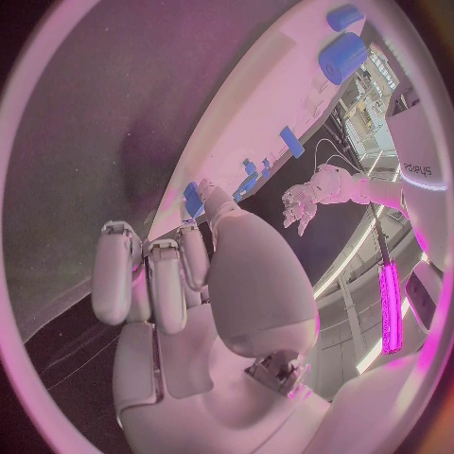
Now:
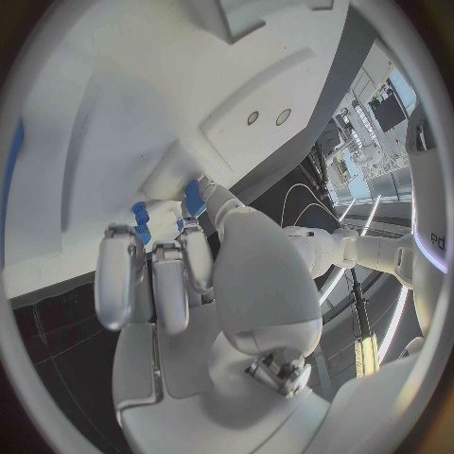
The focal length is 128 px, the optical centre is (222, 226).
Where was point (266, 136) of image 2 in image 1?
[309, 123]
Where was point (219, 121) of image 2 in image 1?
[300, 125]
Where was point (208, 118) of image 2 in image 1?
[296, 124]
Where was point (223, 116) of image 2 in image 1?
[301, 124]
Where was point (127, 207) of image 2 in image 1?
[262, 158]
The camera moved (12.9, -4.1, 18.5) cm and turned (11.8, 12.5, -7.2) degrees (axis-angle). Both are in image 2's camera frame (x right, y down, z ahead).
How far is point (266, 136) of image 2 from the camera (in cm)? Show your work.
Match in image 1: (309, 123)
Lens distortion: too large to triangulate
Estimated depth ≈ 13.6 cm
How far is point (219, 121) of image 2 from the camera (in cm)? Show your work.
Match in image 1: (300, 125)
Lens distortion: too large to triangulate
Estimated depth ≈ 8.1 cm
